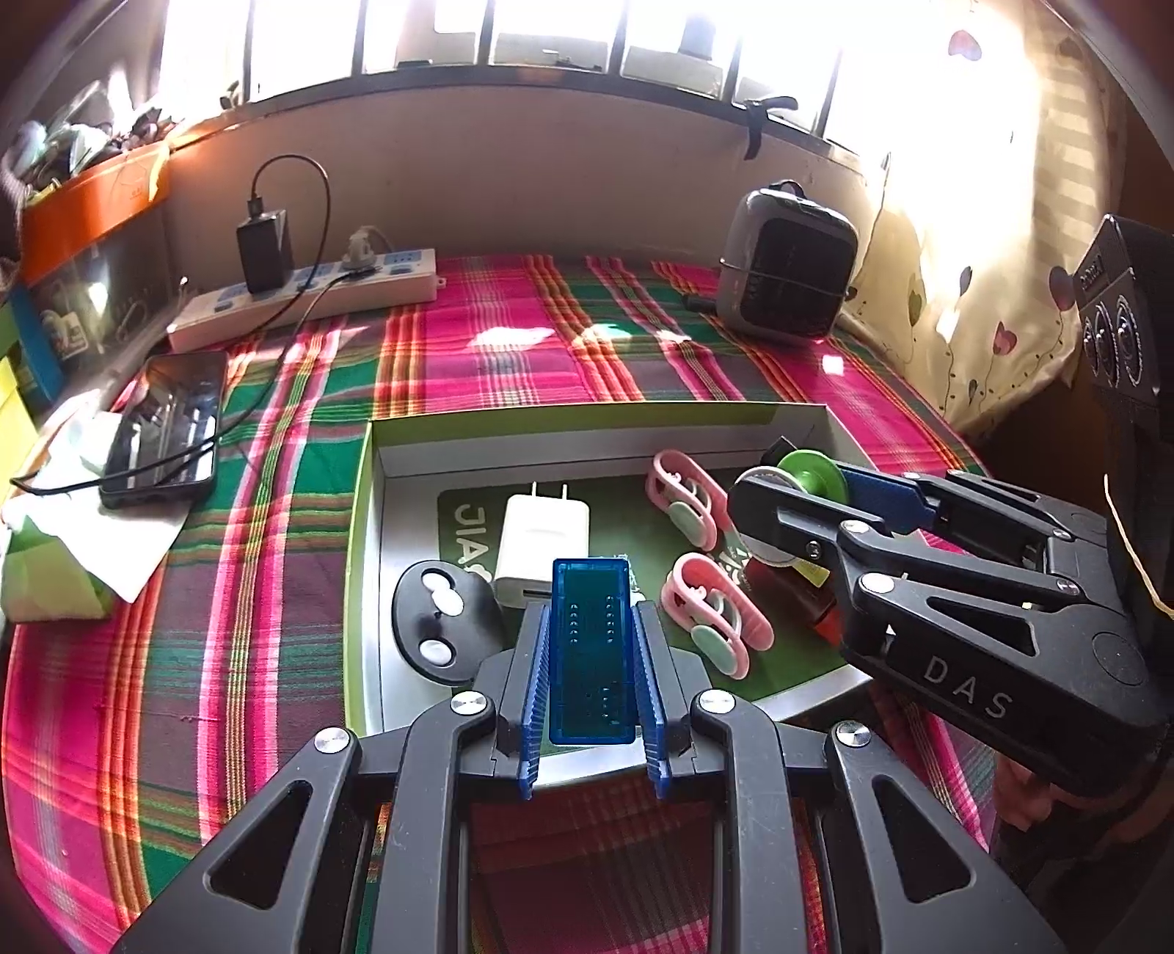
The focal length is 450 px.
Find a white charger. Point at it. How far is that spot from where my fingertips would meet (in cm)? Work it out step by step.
Where the fingertips would meet: pixel (584, 616), depth ≈ 13.1 cm
White charger: pixel (544, 531), depth ≈ 16.4 cm
Forward = object depth − fingertip depth = 16.4 − 13.1 = 3.3 cm
Right of the fingertips ≈ -1.5 cm
Down from the fingertips ≈ -2.3 cm
Total distance = √(forward² + right² + down²) = √(3.3² + (-1.5)² + (-2.3)²) = 4.3 cm
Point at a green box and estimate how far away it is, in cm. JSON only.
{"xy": [434, 475], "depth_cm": 19.9}
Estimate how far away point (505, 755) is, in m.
0.070
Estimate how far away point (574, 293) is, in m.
0.368
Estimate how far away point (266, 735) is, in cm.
11.3
